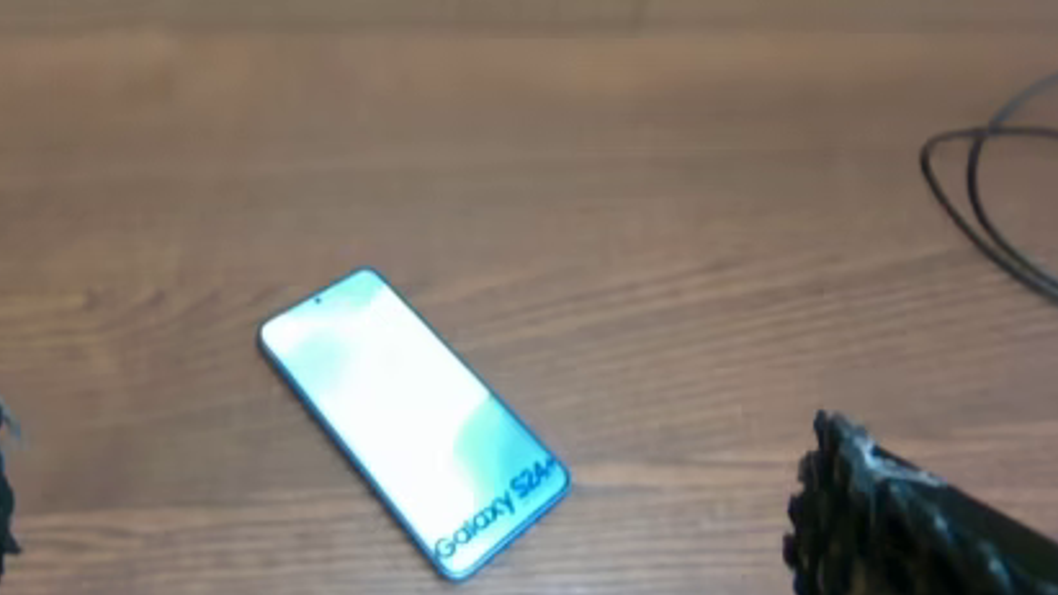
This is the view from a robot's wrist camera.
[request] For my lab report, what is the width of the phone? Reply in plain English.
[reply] I'd estimate 2.8 inches.
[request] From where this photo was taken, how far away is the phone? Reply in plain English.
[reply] Estimated at 14.8 inches.
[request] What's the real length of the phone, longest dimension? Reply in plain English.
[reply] Best guess, 6.1 inches.
